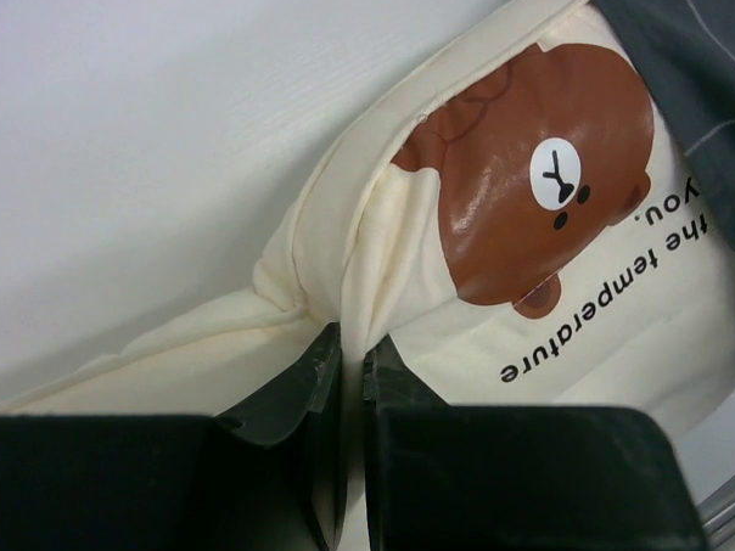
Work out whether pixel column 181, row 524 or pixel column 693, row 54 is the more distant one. Pixel column 693, row 54 is the farther one.
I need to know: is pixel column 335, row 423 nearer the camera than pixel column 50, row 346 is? Yes
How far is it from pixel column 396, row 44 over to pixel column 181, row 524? That's roughly 11.2 in.
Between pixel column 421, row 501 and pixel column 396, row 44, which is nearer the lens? Going with pixel column 421, row 501.
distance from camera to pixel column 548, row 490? Maybe 1.2 in.
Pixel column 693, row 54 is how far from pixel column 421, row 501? Best guess: 8.7 in.
